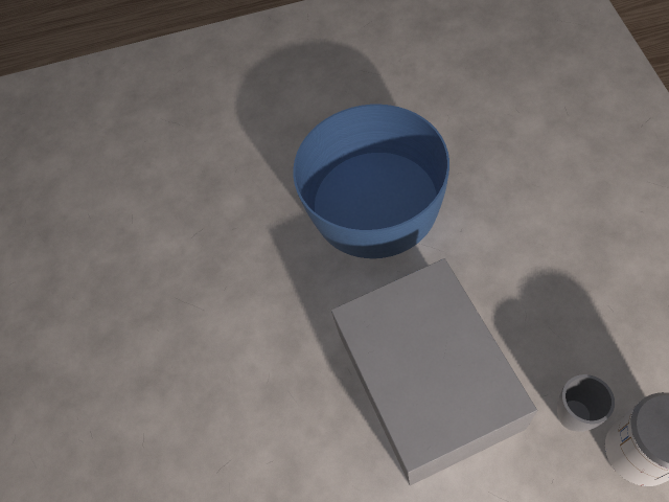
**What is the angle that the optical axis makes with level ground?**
approximately 61°

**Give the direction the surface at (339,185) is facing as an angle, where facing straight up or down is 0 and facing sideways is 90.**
approximately 0°

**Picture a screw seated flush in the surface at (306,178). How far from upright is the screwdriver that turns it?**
approximately 82°

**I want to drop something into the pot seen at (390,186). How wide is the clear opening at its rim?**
approximately 198 millimetres

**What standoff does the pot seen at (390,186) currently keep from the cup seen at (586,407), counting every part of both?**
approximately 252 millimetres

